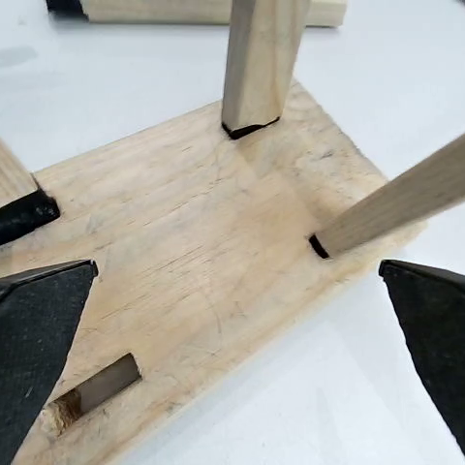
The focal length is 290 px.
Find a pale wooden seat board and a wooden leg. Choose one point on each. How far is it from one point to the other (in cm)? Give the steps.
Pale wooden seat board: pixel (196, 220), depth ~ 16.1 cm
Wooden leg: pixel (266, 26), depth ~ 13.1 cm
Offset across the image ~ 9.1 cm
Depth offset = 16.1 - 13.1 = 3.0 cm
Distance = sqrt(offset across the image**2 + depth offset**2) = sqrt(9.1**2 + 3.0**2) = 9.6 cm
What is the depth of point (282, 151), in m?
0.183
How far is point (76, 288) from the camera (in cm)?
8.8
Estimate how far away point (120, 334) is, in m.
0.135
